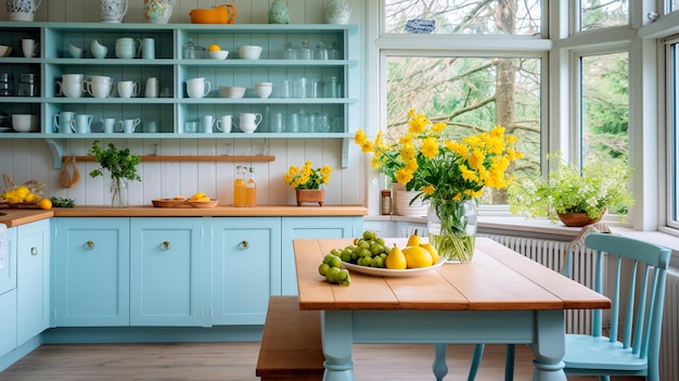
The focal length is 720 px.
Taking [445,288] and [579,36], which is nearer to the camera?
[445,288]

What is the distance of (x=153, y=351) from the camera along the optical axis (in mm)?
4344

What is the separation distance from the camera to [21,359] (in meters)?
4.13

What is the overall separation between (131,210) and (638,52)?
3126 millimetres

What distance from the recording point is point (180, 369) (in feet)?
13.0

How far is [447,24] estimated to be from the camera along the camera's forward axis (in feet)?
16.1

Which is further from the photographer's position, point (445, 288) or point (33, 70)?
point (33, 70)

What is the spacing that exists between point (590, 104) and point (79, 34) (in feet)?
11.1

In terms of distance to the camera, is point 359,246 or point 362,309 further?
point 359,246

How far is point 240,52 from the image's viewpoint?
4.70m

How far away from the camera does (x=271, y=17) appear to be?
15.5 feet

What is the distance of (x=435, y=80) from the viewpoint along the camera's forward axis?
4.98m

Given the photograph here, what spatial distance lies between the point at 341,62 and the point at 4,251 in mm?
2287

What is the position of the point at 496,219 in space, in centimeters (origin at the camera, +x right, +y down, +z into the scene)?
(101, 19, 465)

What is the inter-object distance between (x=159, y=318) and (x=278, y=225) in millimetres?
927

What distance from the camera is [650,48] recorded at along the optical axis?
13.4 ft

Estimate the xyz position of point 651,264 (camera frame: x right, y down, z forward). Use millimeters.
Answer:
(1107, 262, 2562)

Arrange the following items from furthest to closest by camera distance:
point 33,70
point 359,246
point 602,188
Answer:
point 33,70, point 602,188, point 359,246

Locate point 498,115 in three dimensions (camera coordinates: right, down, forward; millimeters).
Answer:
(1092, -514, 4961)

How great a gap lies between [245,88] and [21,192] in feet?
5.12

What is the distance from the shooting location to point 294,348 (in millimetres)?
2678

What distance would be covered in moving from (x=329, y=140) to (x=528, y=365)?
1.98 meters

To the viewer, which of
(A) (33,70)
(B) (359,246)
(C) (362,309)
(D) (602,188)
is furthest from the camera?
(A) (33,70)
